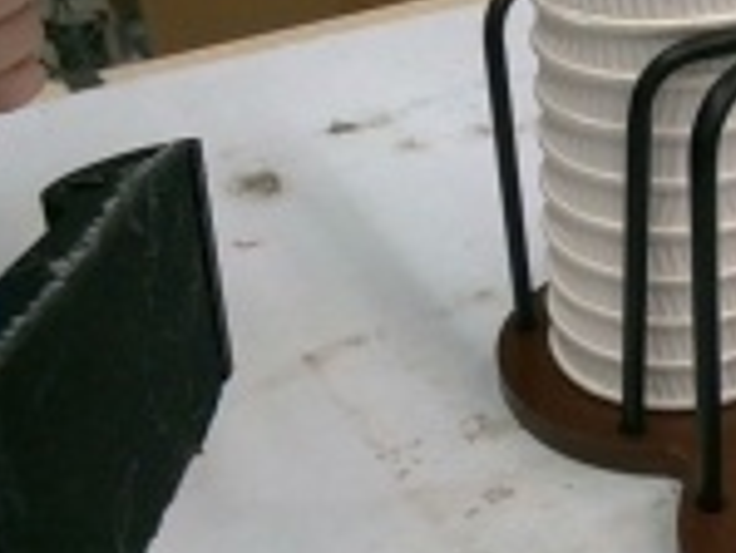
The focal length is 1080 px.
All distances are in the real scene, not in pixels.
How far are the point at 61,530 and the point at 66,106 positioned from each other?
0.57m

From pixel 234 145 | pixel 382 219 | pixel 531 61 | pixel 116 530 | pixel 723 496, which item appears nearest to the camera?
pixel 116 530

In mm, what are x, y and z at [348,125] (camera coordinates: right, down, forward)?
(-8, -77, 557)

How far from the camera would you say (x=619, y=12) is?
0.26 meters

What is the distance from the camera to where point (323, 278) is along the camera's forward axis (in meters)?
0.43

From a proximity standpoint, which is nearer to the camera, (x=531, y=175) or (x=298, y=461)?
(x=298, y=461)

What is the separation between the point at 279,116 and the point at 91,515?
1.671 feet

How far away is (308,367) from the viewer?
380 mm

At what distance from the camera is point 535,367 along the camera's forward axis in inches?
13.41

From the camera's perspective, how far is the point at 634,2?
0.834ft

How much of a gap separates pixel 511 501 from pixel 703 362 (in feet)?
0.26

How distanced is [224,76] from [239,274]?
22.9 cm

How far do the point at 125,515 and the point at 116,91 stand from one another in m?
0.58

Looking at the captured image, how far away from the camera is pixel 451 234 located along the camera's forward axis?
1.462 feet

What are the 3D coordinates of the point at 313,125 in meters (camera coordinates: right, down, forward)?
(-0.026, -0.077, 0.562)

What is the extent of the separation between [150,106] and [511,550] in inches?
15.43

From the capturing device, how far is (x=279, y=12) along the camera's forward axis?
205.3cm

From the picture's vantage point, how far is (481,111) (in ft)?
1.82

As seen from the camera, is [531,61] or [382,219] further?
[531,61]

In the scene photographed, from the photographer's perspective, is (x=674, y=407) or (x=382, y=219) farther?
(x=382, y=219)

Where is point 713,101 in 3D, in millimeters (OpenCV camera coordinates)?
(74, -38, 222)

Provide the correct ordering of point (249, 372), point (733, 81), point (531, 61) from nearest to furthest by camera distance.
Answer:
point (733, 81) < point (249, 372) < point (531, 61)

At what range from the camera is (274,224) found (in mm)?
475
